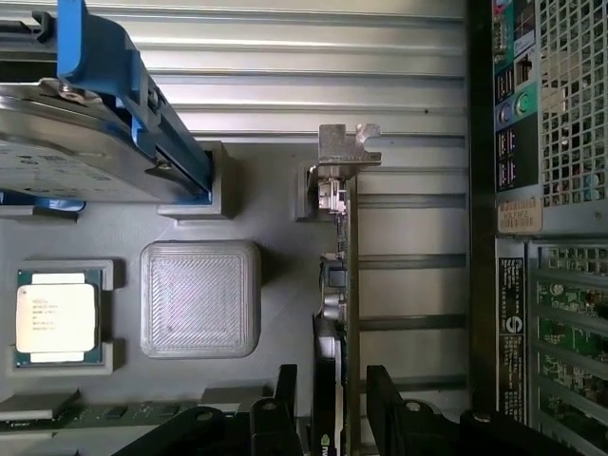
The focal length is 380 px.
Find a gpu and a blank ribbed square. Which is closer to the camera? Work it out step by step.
Gpu: at (351, 286), depth ~ 15.3 cm
Blank ribbed square: at (199, 299), depth ~ 8.8 cm
Comparison: 8.8 < 15.3
Answer: blank ribbed square
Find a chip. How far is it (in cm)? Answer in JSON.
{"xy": [57, 316], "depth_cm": 20.4}
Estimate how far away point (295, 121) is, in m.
0.241
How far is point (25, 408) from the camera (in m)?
0.194
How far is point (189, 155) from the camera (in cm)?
14.8
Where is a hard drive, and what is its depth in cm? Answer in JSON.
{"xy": [85, 142], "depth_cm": 10.5}
